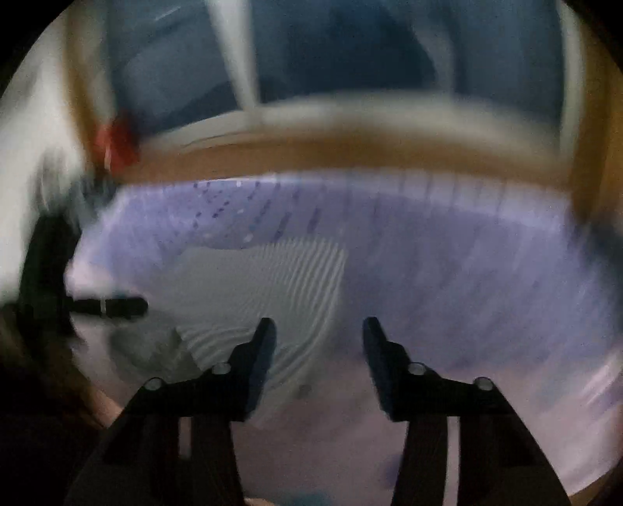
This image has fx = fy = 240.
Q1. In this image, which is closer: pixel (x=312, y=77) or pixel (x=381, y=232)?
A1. Looking at pixel (x=312, y=77) and pixel (x=381, y=232), the camera sits closer to pixel (x=381, y=232).

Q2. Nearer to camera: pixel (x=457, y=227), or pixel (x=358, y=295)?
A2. Weighing pixel (x=457, y=227) against pixel (x=358, y=295) for camera distance, the nearer is pixel (x=358, y=295).

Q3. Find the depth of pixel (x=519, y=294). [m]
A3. The distance between the lens and pixel (x=519, y=294) is 0.199m.

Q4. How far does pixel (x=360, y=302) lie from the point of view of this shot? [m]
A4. Pixel (x=360, y=302) has a depth from the camera of 0.233m.

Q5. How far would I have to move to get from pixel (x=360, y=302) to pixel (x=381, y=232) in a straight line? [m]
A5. The actual distance between pixel (x=360, y=302) and pixel (x=381, y=232) is close to 0.105m.

